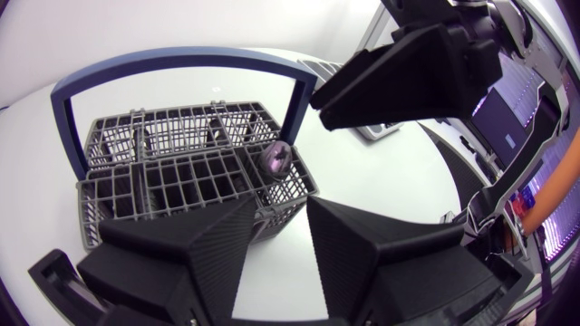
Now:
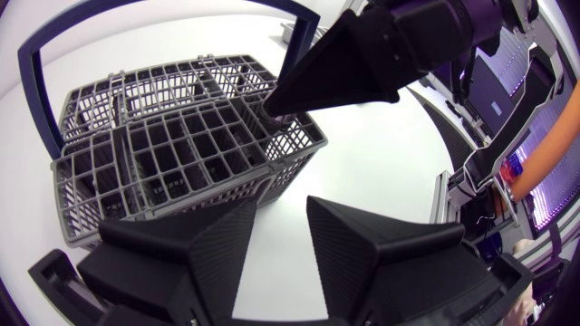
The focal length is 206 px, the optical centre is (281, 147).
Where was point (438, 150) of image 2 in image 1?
[446, 189]
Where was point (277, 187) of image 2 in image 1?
[274, 227]
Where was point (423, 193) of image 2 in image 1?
hidden
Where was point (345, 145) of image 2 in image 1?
[349, 187]
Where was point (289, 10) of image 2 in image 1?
[289, 75]
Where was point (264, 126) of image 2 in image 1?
[261, 176]
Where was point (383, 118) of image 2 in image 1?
[393, 158]
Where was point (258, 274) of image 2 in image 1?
[250, 300]
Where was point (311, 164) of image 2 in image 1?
hidden
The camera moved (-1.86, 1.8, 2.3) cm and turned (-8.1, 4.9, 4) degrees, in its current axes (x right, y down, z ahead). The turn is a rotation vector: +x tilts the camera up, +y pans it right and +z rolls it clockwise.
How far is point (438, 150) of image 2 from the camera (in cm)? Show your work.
Same point in image 1: (446, 189)
Lens distortion: too large to triangulate
Estimated depth ≈ 55.2 cm
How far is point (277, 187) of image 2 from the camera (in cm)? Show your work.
Same point in image 1: (274, 227)
Lens distortion: small
With the camera's turn undone = (274, 227) rotated by (8.1, -4.9, -4) degrees = (261, 196)
Parallax in x = 261 - 277 = -16 px
Pixels from centre = 261 - 281 = -20 px
Depth = (focal length · move right - pixels from centre · move ahead) / parallax = (206 · (-1.86) - (-20) · 2.3) / (-16) = (-383.16 - (-46)) / (-16) = -337.16 / (-16) = 21.1 cm
